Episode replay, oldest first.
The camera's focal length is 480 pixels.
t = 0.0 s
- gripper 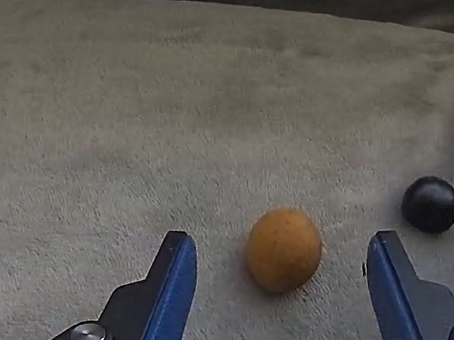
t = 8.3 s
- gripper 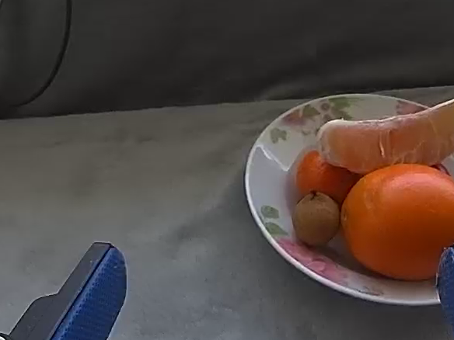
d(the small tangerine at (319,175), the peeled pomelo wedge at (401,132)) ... 55 millimeters
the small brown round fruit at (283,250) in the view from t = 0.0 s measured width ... 28 millimeters
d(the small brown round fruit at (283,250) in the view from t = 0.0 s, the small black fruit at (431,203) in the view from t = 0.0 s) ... 67 millimeters
